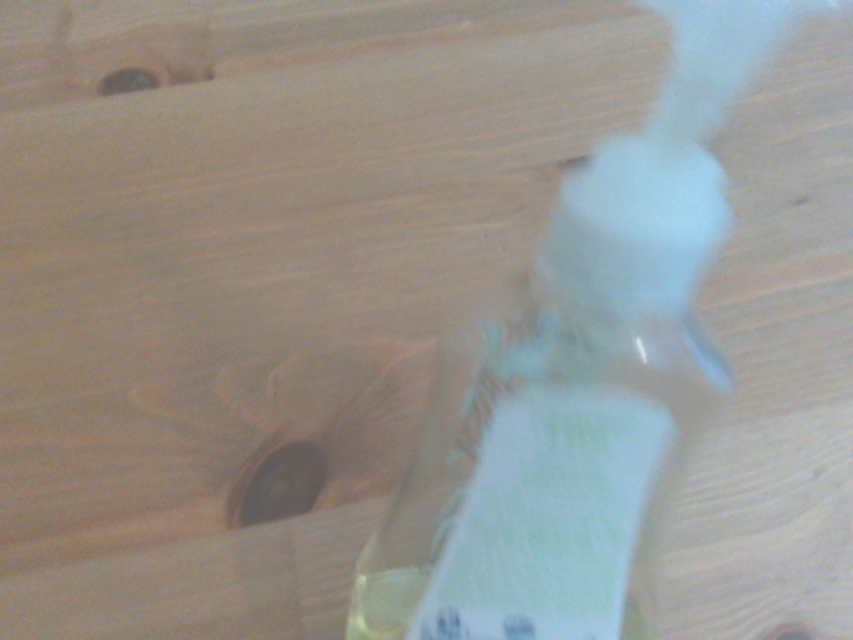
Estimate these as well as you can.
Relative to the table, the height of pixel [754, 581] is 0.0 in.
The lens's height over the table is 9.6 in.
